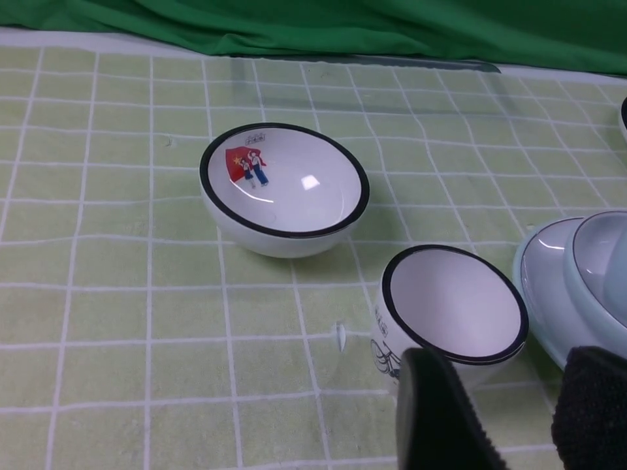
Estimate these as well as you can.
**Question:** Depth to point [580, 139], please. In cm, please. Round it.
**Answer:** 57 centimetres

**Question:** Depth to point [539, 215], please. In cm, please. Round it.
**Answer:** 48 centimetres

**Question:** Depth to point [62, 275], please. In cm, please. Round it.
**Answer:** 36 centimetres

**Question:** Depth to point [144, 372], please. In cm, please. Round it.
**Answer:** 33 centimetres

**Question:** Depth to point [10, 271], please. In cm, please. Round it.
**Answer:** 35 centimetres

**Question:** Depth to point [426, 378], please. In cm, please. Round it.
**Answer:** 10 centimetres

